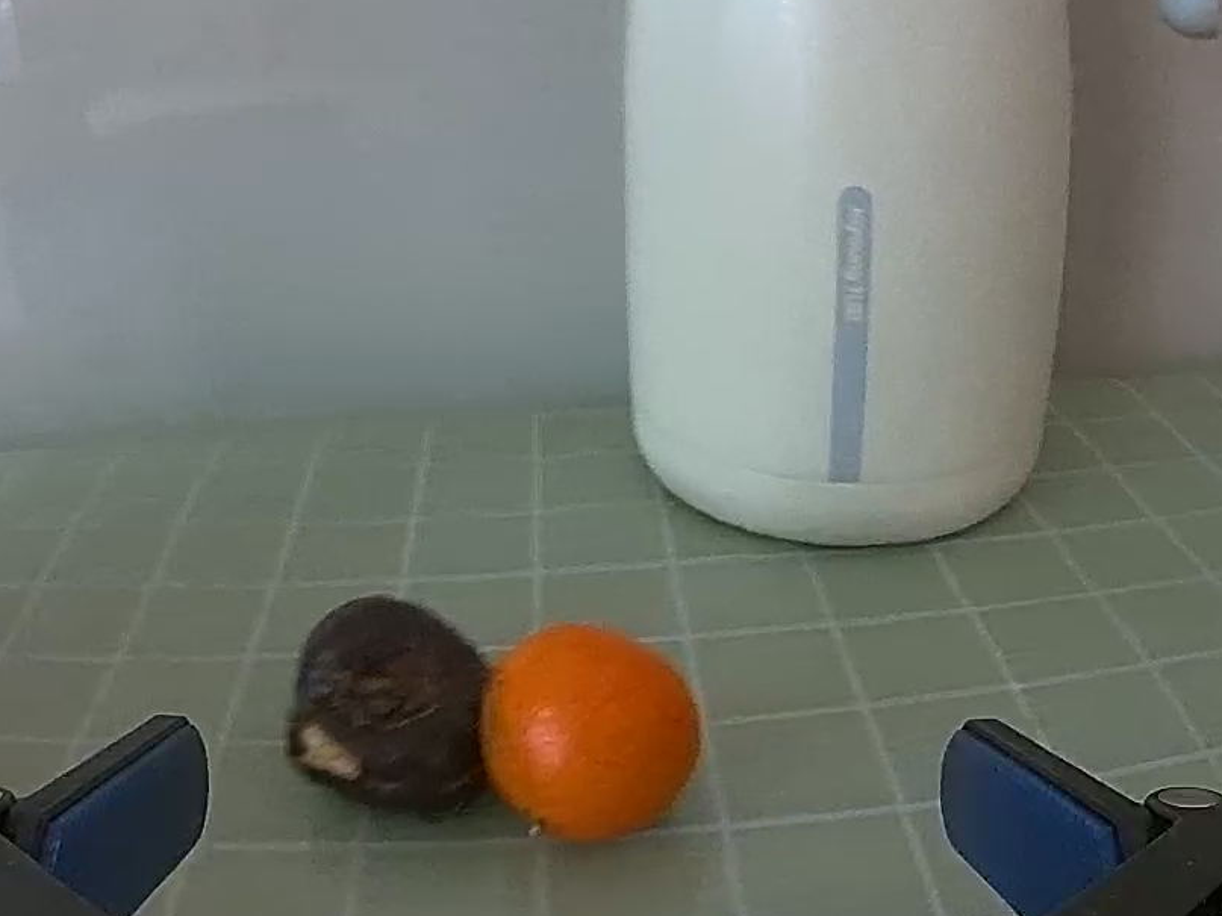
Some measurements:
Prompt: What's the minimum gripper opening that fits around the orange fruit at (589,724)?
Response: approximately 4.3 centimeters

